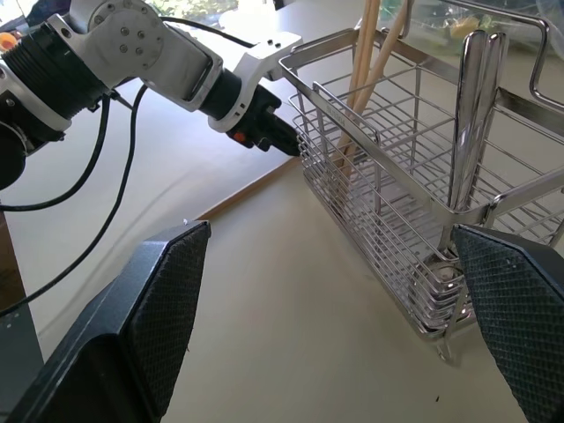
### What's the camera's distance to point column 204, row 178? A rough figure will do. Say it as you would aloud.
forty-three centimetres

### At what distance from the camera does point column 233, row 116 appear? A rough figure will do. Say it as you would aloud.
thirty-three centimetres

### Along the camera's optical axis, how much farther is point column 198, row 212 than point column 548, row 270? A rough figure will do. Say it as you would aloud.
thirty-two centimetres

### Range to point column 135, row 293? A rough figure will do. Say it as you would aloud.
six centimetres

